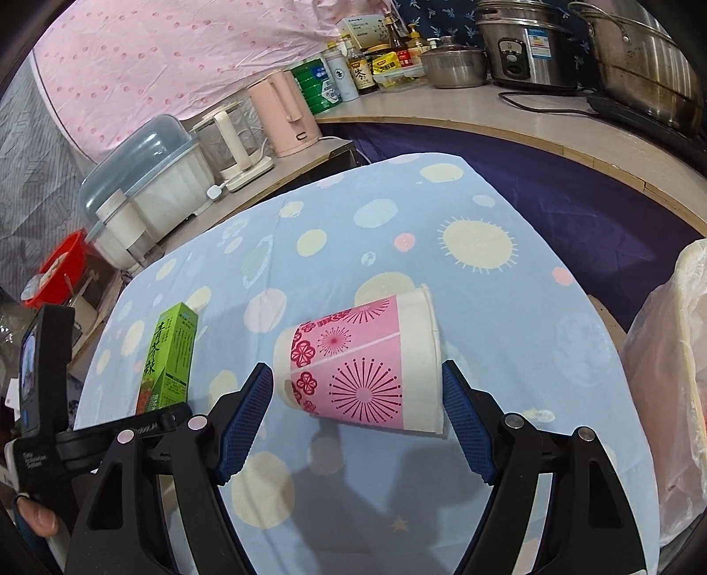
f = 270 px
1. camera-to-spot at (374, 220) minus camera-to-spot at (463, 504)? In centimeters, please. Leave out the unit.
16.1
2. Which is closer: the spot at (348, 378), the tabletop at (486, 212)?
spot at (348, 378)
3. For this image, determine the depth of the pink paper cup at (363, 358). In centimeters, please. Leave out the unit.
12.1
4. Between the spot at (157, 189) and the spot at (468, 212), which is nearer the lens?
spot at (468, 212)
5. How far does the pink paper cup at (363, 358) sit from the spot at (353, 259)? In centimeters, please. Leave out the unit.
13.1
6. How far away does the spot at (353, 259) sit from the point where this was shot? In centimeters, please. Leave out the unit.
23.7
